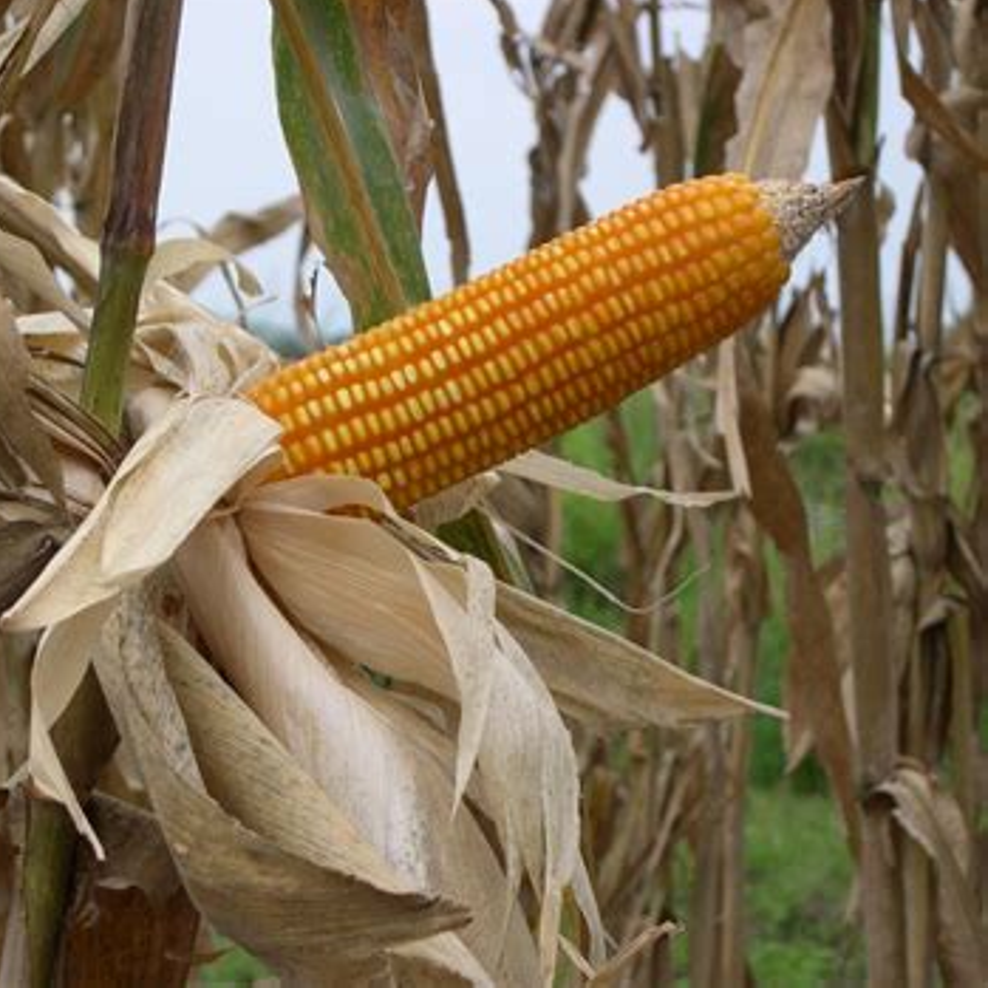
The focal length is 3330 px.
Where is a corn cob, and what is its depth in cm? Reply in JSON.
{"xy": [544, 335], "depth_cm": 99.1}
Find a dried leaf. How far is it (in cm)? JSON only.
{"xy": [151, 505], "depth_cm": 89.8}
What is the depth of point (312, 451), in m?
0.974
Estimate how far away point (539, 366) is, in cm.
99.3
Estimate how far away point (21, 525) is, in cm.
95.8
